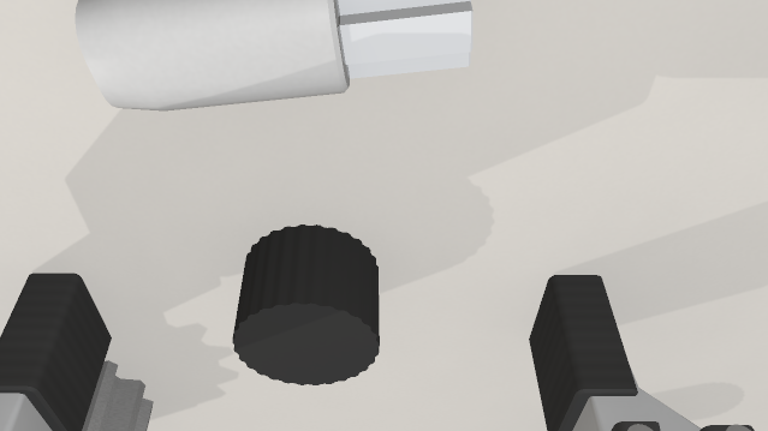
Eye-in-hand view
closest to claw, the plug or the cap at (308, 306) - the cap
